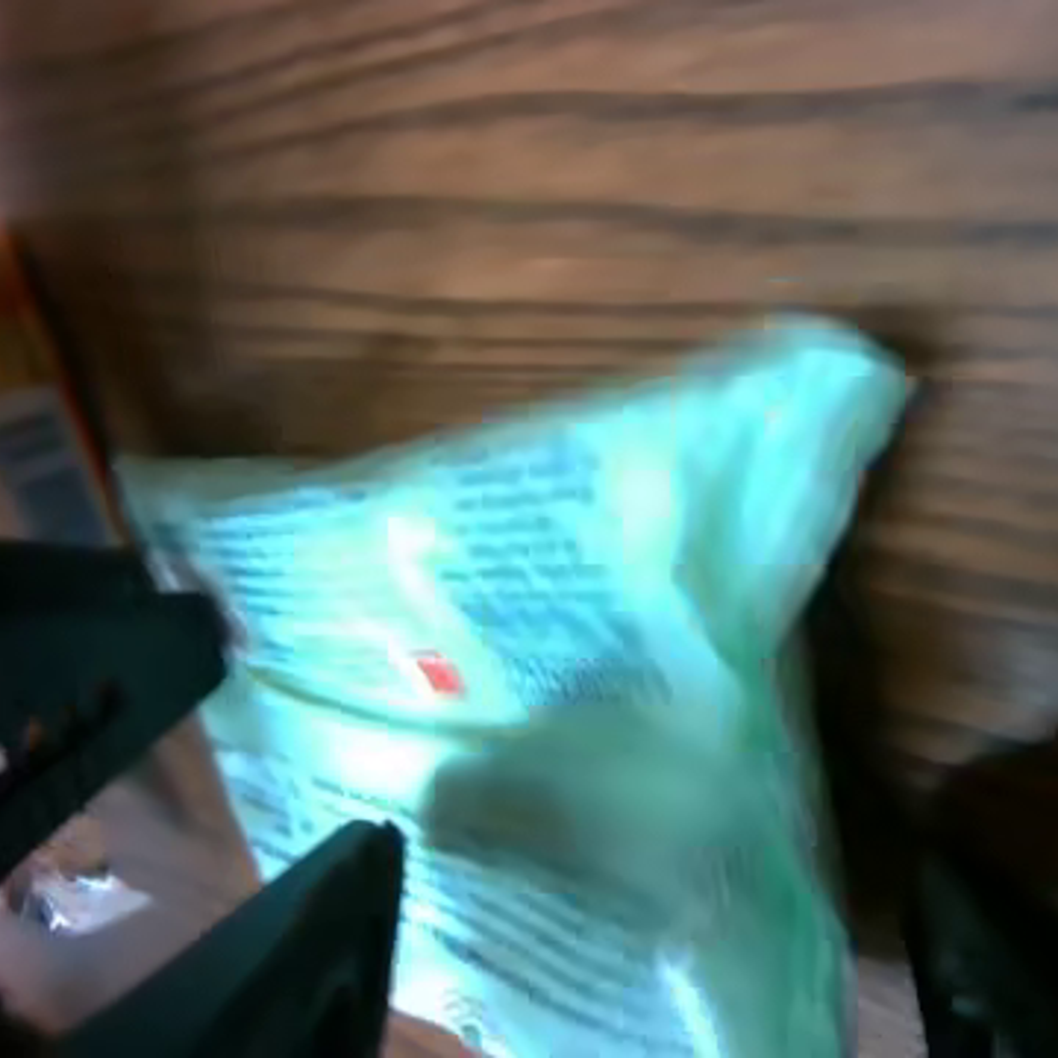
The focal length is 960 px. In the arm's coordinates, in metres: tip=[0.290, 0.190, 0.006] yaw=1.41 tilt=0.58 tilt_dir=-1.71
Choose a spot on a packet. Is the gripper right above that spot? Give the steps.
Packet: at (509, 589)
Spot straight below the gripper: (684, 847)
Gap right in the image ≈ -0.024 m
Gap up in the image ≈ 0.022 m
Image right, in the arm's axes = (cos(yaw), sin(yaw)) = (cos(1.41), sin(1.41)) = (0.160, 0.987)
Image up, in the arm's axes = (-sin(yaw), cos(yaw)) = (-0.987, 0.160)
Move = gap right × image right + gap up × image up = -0.024 × (0.160, 0.987) + 0.022 × (-0.987, 0.160) = (-0.026, -0.020) m
New position = tip + move = (0.290, 0.190) + (-0.026, -0.020) = (0.264, 0.170) m
Distance to move = √((-0.026)² + (-0.020)²) = 0.033 m
Lined up (within 0.02 m)? 0.033 ≥ 0.02, so no
